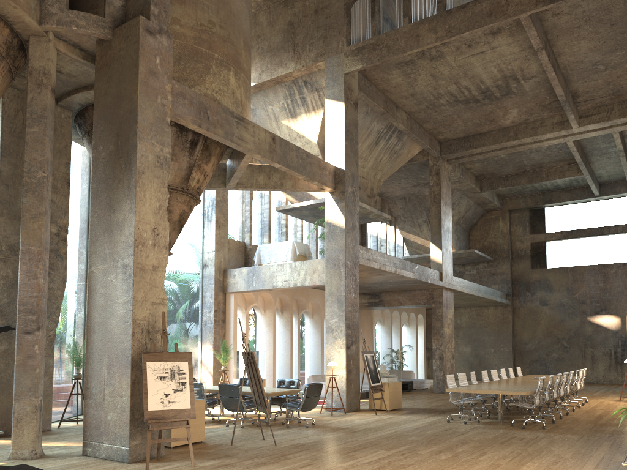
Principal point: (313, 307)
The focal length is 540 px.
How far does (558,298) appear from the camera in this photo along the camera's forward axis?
26.4 meters

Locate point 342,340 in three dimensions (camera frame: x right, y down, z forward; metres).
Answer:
(0.73, 0.83, 13.59)

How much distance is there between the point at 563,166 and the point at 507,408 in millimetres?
13659

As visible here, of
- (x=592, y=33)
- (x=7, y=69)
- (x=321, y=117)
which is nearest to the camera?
(x=7, y=69)

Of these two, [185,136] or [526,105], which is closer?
[185,136]

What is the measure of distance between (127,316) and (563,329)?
23712 mm

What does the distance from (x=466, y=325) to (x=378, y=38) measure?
18.0 metres

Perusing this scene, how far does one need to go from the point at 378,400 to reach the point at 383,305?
770 centimetres

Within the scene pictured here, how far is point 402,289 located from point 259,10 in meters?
10.4

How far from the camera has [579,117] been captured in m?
17.6

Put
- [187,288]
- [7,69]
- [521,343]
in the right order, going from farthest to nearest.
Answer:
[187,288] → [521,343] → [7,69]

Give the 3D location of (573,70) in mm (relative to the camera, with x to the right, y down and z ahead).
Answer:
(7255, -6637, 15020)

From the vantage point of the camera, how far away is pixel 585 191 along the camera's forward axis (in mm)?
25711

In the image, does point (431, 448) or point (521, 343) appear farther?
point (521, 343)

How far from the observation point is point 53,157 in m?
10.4

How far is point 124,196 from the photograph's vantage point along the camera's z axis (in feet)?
25.7

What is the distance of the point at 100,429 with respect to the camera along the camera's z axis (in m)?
7.80

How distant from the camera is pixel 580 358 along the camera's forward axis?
84.2ft

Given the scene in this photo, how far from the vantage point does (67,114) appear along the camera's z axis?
10.7m

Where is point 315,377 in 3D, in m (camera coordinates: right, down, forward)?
(0.07, 2.38, 18.24)

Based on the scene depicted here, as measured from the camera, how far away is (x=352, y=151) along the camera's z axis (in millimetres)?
14271

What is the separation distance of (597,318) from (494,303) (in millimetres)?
4678
